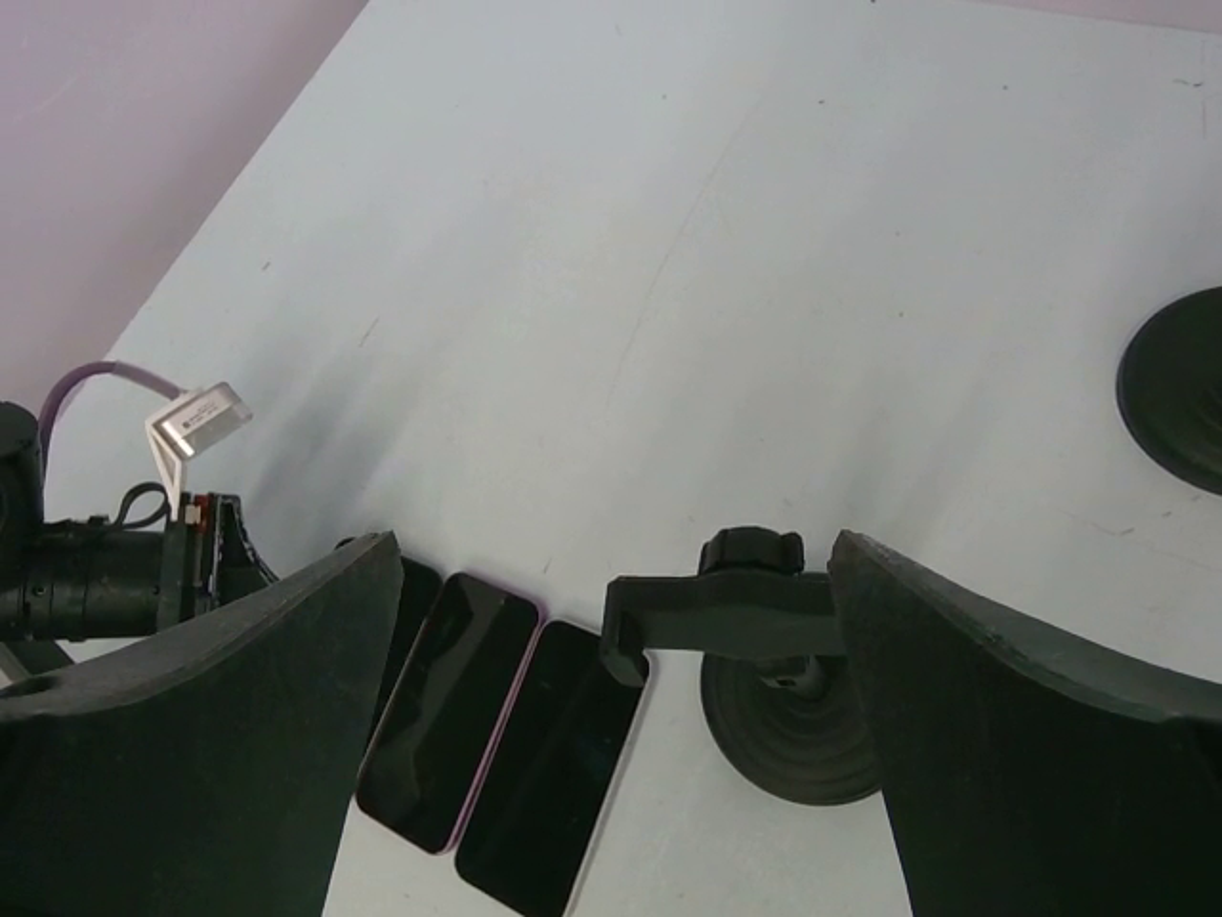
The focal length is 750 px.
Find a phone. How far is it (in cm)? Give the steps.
Location: (527, 835)
Opposite edges: (497, 751), (606, 792)
Span in the image = √((606 − 497)² + (792 − 751)²) = 116 px
Physical span ≈ 6.5 cm
Distance = focal length × physical span ÷ span in the image = 750 × 6.5 ÷ 116 = 42.0 cm
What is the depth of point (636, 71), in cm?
56.4
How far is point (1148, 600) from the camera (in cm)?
34.6
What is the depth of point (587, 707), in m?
0.403
